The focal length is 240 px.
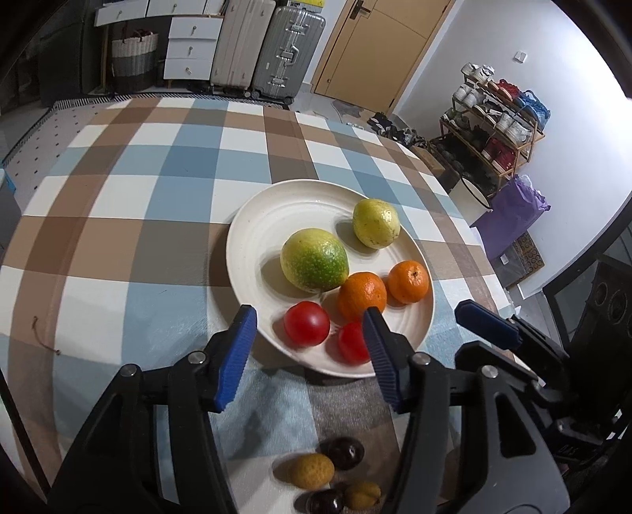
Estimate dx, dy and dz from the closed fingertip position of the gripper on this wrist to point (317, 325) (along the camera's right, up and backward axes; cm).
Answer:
(0.6, -1.6, -2.4)

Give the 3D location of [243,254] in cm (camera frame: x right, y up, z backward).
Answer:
(-5.2, -0.5, -18.8)

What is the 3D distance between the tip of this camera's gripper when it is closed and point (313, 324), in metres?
0.027

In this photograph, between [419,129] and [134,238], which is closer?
[134,238]

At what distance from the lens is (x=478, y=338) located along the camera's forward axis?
23.7 cm

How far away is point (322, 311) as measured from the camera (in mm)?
161

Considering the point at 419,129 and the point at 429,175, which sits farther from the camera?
the point at 419,129

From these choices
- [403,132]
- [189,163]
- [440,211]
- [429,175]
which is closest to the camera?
[189,163]

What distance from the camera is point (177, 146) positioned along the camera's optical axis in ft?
0.847

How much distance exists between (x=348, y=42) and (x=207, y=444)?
245.9 centimetres

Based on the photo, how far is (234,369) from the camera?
81 mm

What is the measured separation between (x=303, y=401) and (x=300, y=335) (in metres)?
0.051

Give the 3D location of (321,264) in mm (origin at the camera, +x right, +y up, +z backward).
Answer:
(8, -12, -166)

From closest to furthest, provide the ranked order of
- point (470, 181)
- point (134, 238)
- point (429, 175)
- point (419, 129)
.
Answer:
point (134, 238), point (429, 175), point (470, 181), point (419, 129)

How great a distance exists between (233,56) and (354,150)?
145.9 cm

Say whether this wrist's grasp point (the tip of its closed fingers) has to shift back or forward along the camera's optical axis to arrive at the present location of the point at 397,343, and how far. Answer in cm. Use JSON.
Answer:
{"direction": "back", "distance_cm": 4.3}

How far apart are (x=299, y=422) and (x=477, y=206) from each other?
132.4cm

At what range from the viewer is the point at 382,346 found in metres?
0.088

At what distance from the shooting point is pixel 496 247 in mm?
1134

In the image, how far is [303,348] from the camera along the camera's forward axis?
0.160 m

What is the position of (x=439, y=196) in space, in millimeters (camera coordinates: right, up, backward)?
(260, 102, -432)

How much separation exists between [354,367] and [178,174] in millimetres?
253

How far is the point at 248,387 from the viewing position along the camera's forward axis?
0.140 metres

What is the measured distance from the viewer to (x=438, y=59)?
1.600 meters

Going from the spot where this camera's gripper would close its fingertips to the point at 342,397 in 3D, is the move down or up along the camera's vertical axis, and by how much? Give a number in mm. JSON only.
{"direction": "down", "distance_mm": 77}

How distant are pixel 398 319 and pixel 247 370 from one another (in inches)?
5.61

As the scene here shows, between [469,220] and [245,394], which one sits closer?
[245,394]
